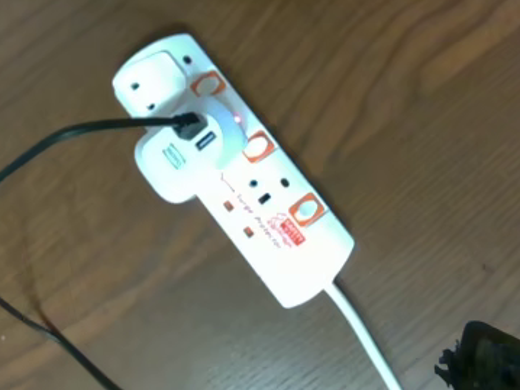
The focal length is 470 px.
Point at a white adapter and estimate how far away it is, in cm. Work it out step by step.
Pixel: (225, 166)
Endpoints: (130, 60), (318, 291)
Size in pixels = sqrt((318 - 130)**2 + (291 - 60)**2) = 298 px
Physical size ~ 20.5 cm
Depth = focal length * physical size / size in pixels = 470 * 20.5 / 298 = 32.3 cm
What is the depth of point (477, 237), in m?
0.317
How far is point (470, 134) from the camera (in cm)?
32.1
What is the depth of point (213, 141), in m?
0.291
